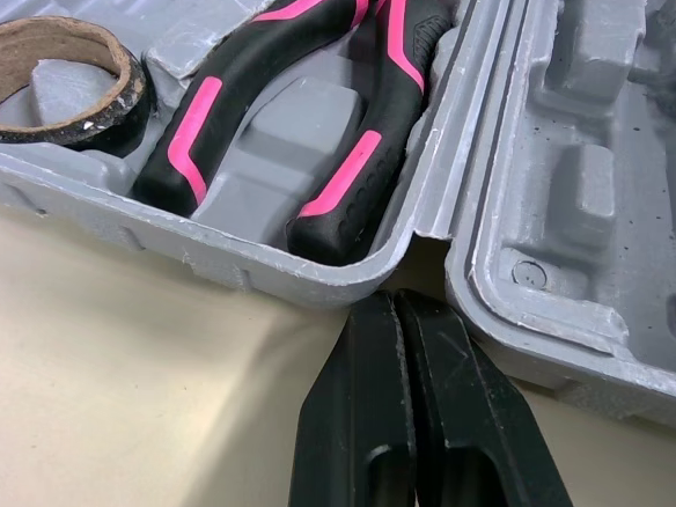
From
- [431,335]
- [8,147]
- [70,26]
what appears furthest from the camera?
[70,26]

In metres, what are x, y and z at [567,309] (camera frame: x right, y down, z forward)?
(0.039, 0.010, 0.076)

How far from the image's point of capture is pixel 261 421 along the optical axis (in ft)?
0.300

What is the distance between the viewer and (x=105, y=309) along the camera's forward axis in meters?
0.103

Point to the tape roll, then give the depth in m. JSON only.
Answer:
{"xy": [49, 32], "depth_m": 0.113}

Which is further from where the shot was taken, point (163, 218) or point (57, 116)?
point (57, 116)

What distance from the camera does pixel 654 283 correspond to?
100 mm

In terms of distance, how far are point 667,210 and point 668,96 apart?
0.132ft

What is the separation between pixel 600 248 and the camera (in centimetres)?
10.0

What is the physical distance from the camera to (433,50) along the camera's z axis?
120 millimetres

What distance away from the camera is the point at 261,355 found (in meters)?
0.098

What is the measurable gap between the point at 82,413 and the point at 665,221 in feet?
0.456

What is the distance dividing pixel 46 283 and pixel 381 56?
97 millimetres

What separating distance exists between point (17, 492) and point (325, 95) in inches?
4.24

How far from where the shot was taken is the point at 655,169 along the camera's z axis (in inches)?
4.60

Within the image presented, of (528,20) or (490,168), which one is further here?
(528,20)

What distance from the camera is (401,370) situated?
0.209 feet

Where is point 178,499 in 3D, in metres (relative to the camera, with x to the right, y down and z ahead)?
(-0.030, 0.046, 0.084)
